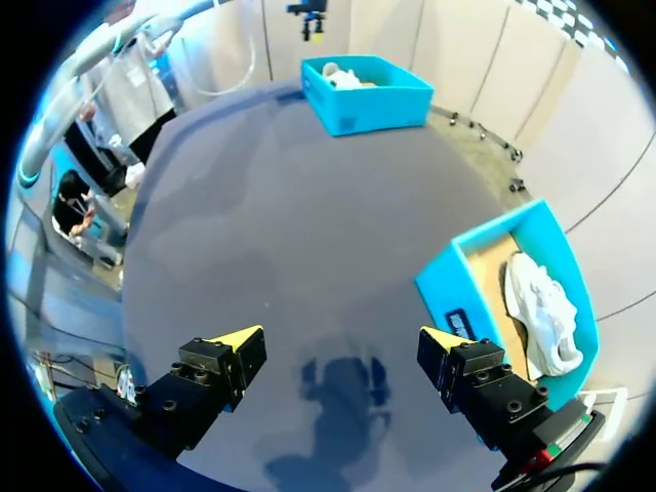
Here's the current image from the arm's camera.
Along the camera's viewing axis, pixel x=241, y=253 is 14.5 inches out.
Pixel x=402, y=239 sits 15.3 inches from the camera.
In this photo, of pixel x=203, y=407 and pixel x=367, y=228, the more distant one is pixel x=367, y=228.
